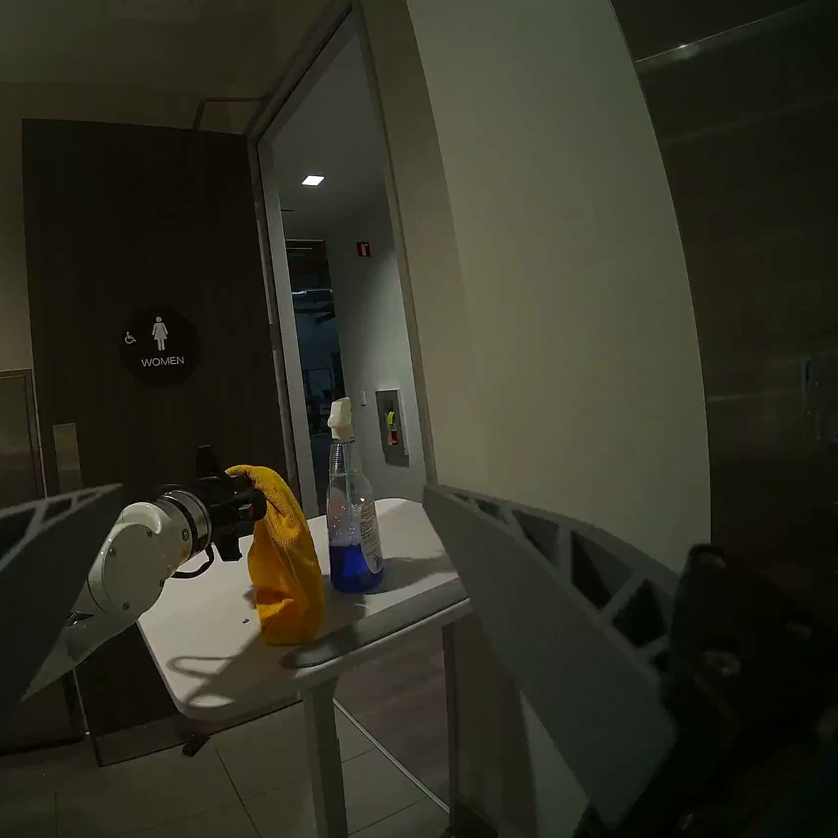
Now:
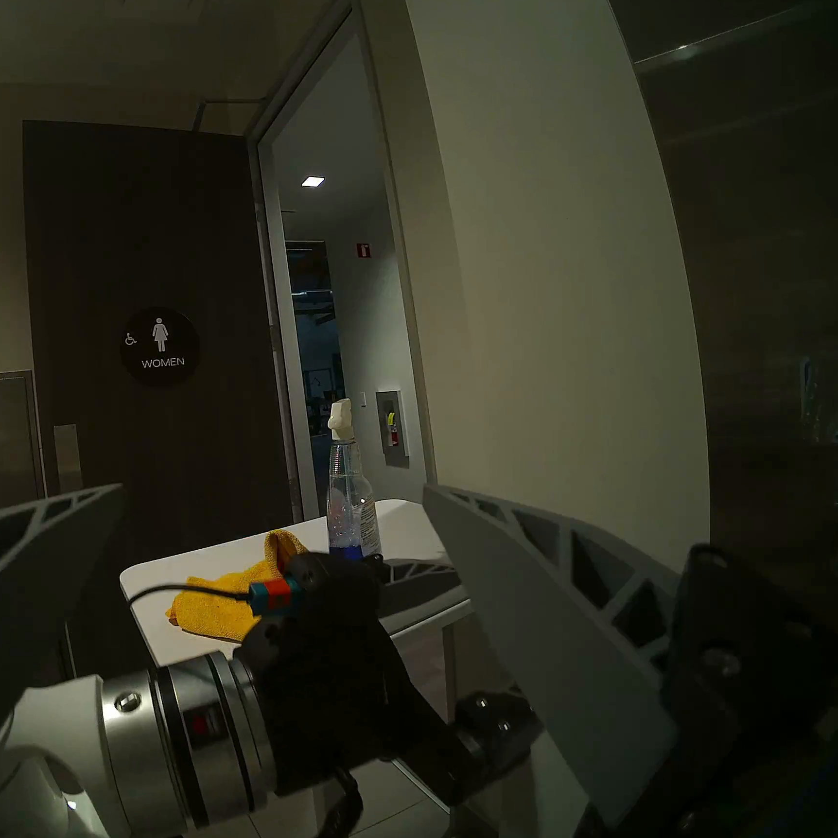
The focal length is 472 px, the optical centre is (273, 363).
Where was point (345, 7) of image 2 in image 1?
[345, 5]
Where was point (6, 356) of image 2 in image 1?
[4, 355]
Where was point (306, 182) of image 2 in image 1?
[306, 181]
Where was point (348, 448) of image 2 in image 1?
[348, 447]
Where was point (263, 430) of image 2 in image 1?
[263, 429]
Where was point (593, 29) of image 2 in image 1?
[593, 27]
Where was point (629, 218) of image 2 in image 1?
[630, 217]
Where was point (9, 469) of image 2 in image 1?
[9, 468]
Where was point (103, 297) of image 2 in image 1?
[103, 296]
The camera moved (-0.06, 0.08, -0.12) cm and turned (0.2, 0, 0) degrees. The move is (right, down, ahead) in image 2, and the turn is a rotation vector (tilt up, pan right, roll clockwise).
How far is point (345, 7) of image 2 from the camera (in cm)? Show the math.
Match in image 1: (345, 5)
Lens distortion: too large to triangulate
Estimated depth ≈ 127.7 cm
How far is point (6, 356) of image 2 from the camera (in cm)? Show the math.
Match in image 1: (4, 355)
Lens distortion: too large to triangulate
Estimated depth ≈ 170.4 cm
